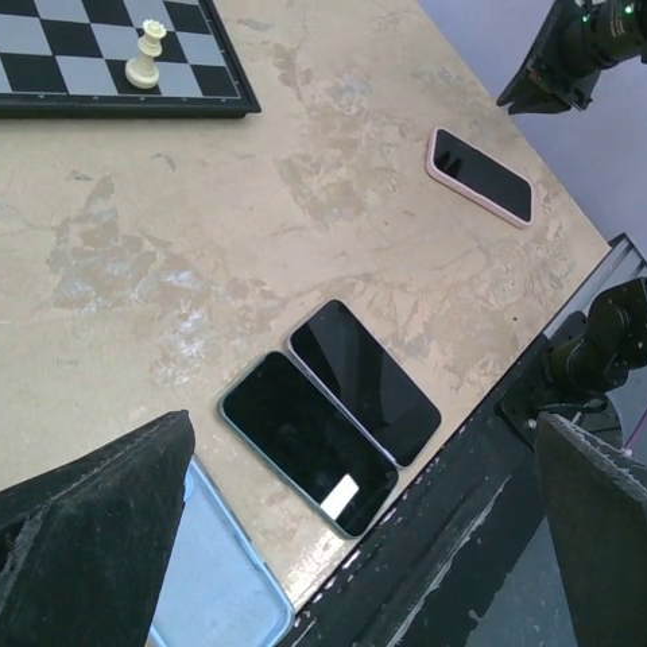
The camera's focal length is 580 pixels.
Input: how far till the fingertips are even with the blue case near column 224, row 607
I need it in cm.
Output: 3 cm
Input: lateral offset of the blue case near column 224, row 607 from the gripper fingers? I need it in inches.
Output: 4 in left
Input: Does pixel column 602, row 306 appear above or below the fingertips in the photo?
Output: above
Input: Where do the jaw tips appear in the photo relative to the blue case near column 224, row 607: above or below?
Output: above
